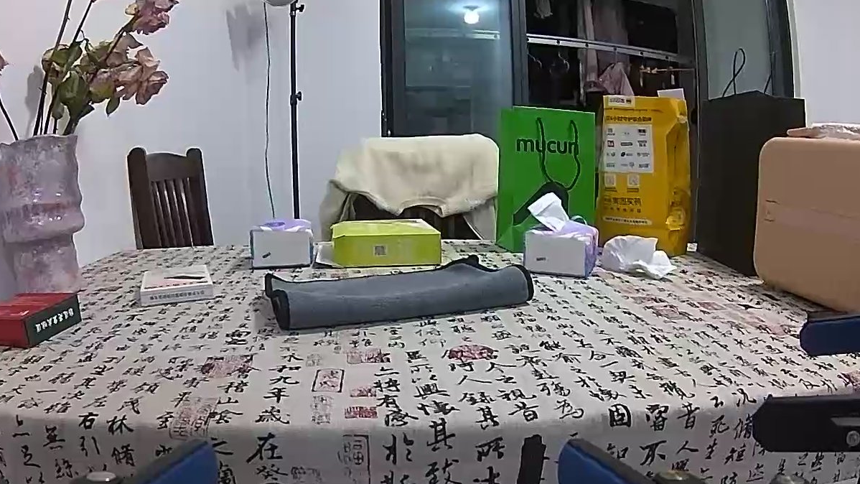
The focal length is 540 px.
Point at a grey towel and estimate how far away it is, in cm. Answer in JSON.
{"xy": [401, 298], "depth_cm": 57.7}
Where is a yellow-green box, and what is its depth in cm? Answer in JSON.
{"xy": [387, 243], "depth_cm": 85.2}
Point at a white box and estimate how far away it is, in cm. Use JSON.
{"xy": [176, 284], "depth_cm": 66.5}
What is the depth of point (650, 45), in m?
3.319
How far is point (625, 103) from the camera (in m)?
0.907
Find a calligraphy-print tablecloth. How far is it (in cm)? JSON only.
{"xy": [464, 400], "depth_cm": 38.5}
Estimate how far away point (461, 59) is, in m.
2.368
